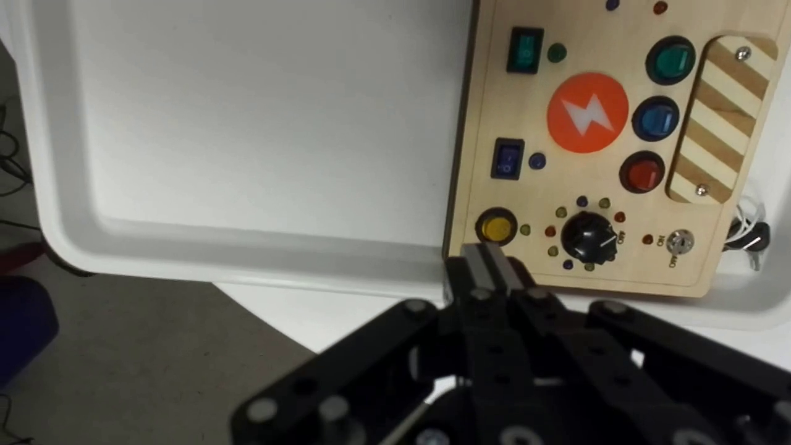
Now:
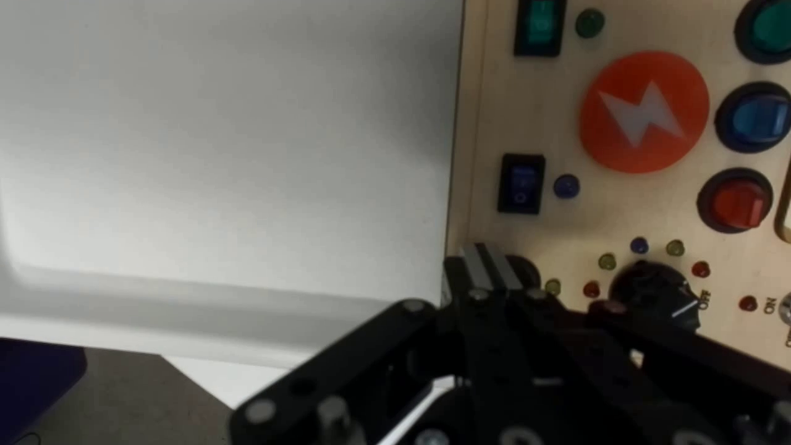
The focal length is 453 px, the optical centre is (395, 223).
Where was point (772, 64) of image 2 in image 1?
[667, 85]
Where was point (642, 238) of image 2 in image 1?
[584, 197]
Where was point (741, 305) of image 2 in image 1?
[644, 240]
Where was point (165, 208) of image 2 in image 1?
[233, 172]
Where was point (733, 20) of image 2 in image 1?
[645, 56]
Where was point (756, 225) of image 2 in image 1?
[654, 188]
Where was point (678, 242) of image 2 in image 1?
[606, 199]
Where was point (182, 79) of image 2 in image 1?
[254, 73]
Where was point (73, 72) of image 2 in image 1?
[163, 63]
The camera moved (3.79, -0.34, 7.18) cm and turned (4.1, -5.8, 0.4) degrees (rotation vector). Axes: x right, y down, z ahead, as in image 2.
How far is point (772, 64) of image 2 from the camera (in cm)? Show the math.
Match in image 1: (667, 85)
Lens distortion: small
Without the rotation = (667, 85) rotated by (-4.1, 5.8, -0.4) degrees = (726, 109)
Parallax in x = 726 - 772 = -46 px
Pixels from centre = 726 - 395 = 331 px
Depth = (focal length * move right - pixels from centre * move ahead) / parallax = (453 * 3.79 - 331 * 7.18) / (-46) = (1716.87 - 2376.58) / (-46) = -659.71 / (-46) = 14.3 cm
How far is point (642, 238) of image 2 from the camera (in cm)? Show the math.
Match in image 1: (584, 197)
Lens distortion: small
Without the rotation = (584, 197) rotated by (-4.1, 5.8, -0.4) degrees = (640, 227)
Parallax in y = 227 - 238 = -11 px
Pixels from centre = 227 - 223 = 4 px
Depth = (focal length * move down - pixels from centre * move ahead) / parallax = (453 * (-0.34) - 4 * 7.18) / (-11) = (-154.02 - 28.72) / (-11) = -182.74 / (-11) = 16.6 cm
